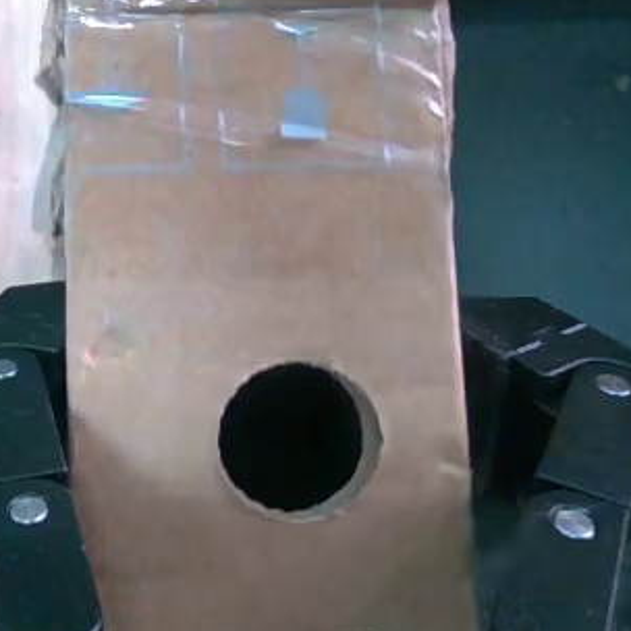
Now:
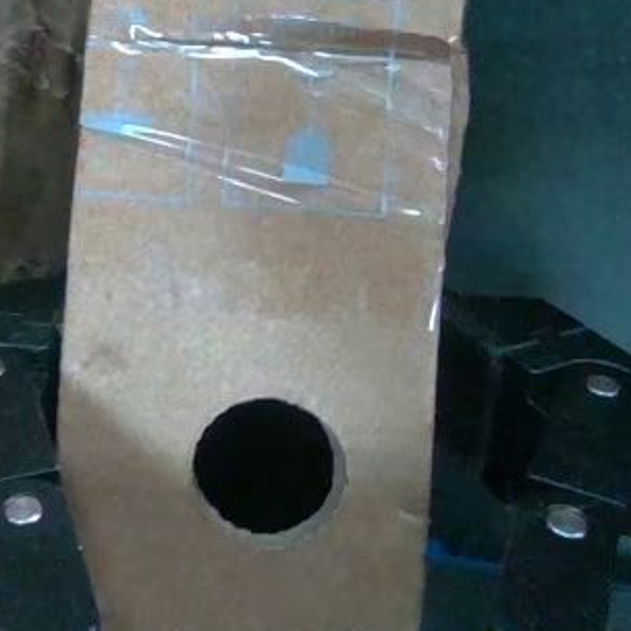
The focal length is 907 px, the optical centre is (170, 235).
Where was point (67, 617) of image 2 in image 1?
on the gripper
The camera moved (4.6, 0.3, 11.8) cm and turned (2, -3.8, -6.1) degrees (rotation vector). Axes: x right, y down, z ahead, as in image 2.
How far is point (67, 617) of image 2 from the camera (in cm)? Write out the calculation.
Same point in image 1: it moves with the camera, so can't triangulate
Depth ≈ 8.3 cm
